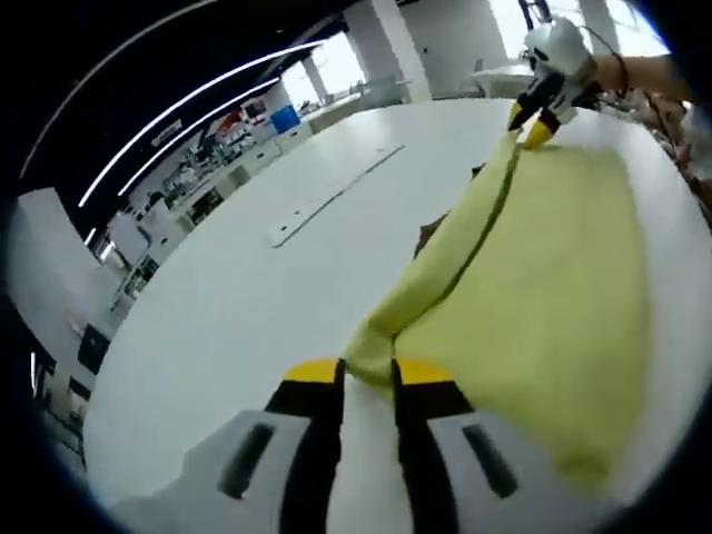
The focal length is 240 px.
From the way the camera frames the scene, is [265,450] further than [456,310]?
No

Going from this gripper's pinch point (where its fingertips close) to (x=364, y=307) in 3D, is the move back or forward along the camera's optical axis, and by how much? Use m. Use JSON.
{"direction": "forward", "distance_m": 0.053}

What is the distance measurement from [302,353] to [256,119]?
5361 mm

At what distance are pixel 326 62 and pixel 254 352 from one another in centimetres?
592.1

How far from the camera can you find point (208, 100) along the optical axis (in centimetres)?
371.8

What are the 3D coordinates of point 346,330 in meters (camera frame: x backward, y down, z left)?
(-0.169, 0.051, 0.014)

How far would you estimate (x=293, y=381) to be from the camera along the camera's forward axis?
0.283 ft

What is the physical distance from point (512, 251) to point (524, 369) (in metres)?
0.090

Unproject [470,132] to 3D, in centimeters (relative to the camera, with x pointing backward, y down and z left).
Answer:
(-35.3, -23.7, -19.2)

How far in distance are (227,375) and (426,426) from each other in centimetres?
20.0

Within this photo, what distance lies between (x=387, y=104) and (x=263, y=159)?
1.510 meters

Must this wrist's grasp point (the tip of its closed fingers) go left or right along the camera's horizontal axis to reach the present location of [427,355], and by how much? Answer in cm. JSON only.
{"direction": "right", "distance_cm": 3.9}

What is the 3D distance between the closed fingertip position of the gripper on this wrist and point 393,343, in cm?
2.5

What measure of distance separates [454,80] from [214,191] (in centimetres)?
509.5

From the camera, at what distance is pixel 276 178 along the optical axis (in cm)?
59.8

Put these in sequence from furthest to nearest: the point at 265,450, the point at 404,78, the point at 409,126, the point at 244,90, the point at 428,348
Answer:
the point at 244,90, the point at 404,78, the point at 409,126, the point at 428,348, the point at 265,450

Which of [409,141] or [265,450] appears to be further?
[409,141]

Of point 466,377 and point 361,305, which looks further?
point 361,305

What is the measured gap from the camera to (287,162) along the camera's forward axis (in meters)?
0.693

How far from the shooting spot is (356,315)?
0.575 feet

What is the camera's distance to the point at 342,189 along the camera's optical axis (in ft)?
1.139

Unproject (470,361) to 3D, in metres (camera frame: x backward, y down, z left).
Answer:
(-0.113, 0.055, -0.058)

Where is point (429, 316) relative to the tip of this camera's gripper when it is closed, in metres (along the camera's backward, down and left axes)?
(-0.021, -0.015, -0.044)

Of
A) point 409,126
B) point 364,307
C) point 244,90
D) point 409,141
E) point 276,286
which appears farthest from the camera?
point 244,90

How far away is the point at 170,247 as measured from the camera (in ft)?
4.940

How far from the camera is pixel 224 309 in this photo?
0.253m

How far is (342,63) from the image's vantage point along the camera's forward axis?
3680mm
